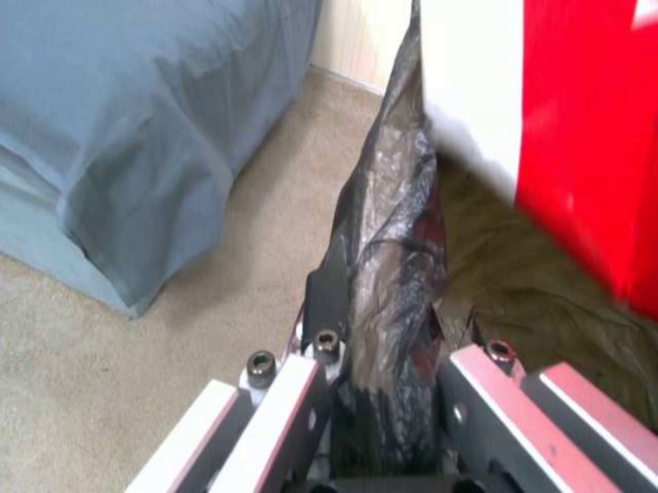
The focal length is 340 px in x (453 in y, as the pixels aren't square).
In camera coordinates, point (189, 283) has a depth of 53.2 cm.
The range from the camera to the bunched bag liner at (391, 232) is 10.9 cm.
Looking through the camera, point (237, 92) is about 45.3 cm away.
